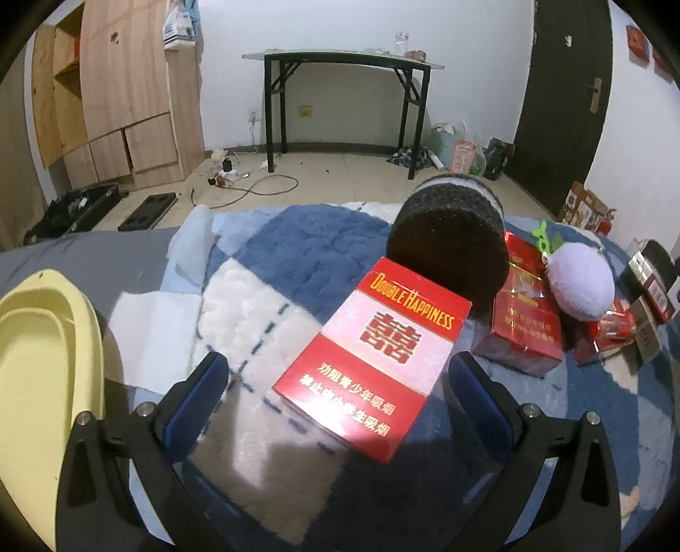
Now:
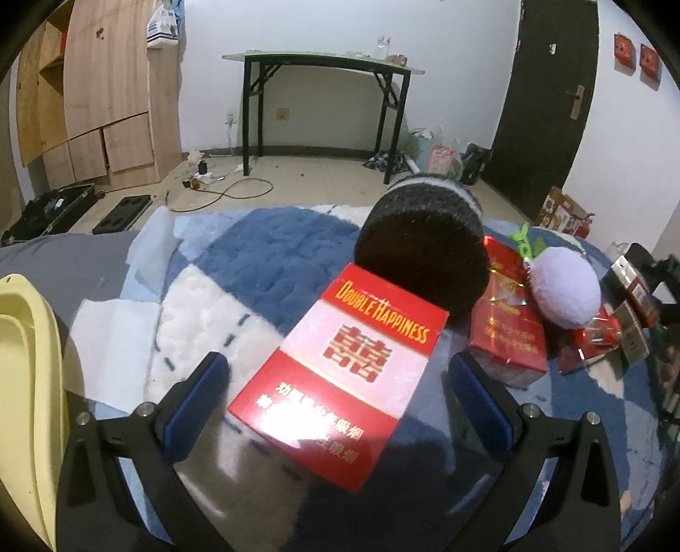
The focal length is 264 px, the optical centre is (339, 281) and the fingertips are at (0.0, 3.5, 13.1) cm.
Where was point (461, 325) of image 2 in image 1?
[484, 314]
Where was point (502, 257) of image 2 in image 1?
[522, 252]
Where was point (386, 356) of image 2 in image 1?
[416, 340]
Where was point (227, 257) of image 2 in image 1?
[265, 252]
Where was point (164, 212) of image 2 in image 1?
[203, 209]
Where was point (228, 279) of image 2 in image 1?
[268, 272]
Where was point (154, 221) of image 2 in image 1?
[193, 217]
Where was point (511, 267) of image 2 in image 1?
[530, 262]
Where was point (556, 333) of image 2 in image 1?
[572, 324]
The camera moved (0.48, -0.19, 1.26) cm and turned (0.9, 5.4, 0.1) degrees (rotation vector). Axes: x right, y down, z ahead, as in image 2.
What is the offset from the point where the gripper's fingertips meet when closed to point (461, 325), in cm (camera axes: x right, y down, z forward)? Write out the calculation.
Match in image 1: (484, 314)
Lens distortion: too large to triangulate
Estimated depth ≈ 14.6 cm
Right of the camera ≈ 7.4 cm
Down from the camera ≈ 2.7 cm
Offset = (right, down, depth) - fingertips = (7.4, 2.7, 14.6) - (0.0, 3.5, 13.1) = (7.4, -0.8, 1.5) cm
Would closing now pinch that exact spot? no
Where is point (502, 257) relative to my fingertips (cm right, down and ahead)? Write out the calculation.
Match in image 1: (522, 252)
Lens distortion: too large to triangulate
Estimated depth ≈ 15.6 cm
Right of the camera ≈ 11.2 cm
Down from the camera ≈ -1.6 cm
Offset = (right, down, depth) - fingertips = (11.2, -1.6, 15.6) - (0.0, 3.5, 13.1) = (11.2, -5.1, 2.5) cm
Would closing now pinch that exact spot? no
